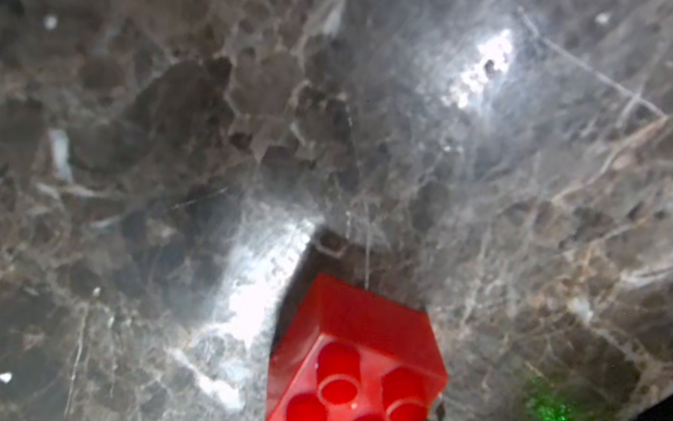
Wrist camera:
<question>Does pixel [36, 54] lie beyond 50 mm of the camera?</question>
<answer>yes</answer>
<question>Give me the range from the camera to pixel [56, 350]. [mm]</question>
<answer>Depth: 118 mm.</answer>
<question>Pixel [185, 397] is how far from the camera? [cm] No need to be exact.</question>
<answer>It's roughly 13 cm from the lens.</answer>
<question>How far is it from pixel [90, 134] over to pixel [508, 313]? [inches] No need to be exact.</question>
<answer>Around 4 in, point to point.</answer>
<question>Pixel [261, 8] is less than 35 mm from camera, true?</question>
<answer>no</answer>
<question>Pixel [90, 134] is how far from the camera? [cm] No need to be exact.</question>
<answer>About 9 cm from the camera.</answer>
